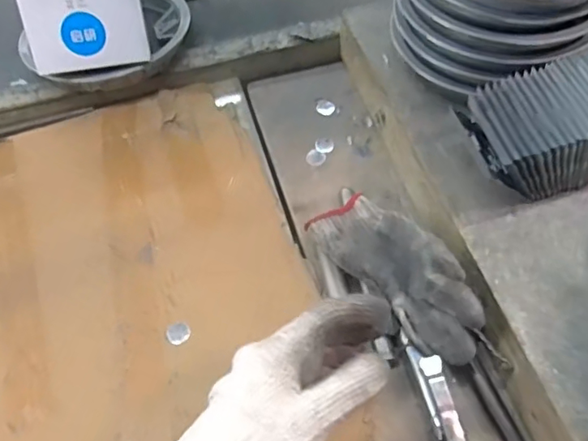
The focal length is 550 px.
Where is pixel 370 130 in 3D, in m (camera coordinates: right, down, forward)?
(0.094, -0.110, 0.671)

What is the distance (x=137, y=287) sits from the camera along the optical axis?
0.565 m

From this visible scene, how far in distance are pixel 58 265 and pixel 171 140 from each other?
0.197 meters

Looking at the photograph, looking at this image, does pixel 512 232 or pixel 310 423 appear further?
pixel 512 232

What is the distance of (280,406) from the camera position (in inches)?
12.75

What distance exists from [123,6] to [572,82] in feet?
1.538

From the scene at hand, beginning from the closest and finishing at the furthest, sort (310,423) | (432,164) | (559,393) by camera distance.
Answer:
1. (310,423)
2. (559,393)
3. (432,164)

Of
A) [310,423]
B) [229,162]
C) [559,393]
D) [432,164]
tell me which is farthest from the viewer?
[229,162]

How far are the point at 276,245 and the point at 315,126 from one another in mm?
174

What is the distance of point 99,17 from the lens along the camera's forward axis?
23.84 inches

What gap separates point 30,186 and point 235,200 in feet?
0.786

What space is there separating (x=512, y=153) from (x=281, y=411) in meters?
0.291

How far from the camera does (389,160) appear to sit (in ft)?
2.097

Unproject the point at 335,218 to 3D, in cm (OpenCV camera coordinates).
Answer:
(4.2, -0.2, 55.7)

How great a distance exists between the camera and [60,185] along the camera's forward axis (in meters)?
0.632

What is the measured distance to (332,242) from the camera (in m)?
0.537

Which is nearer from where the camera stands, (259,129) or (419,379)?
(419,379)

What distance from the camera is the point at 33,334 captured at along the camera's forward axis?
1.782 feet

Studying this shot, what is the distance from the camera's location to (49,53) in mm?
604

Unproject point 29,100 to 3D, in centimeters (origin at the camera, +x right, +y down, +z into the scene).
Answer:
(-32.8, -14.9, 67.5)

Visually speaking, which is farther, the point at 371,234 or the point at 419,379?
the point at 371,234

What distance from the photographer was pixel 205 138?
2.179 ft

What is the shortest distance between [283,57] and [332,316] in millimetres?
448
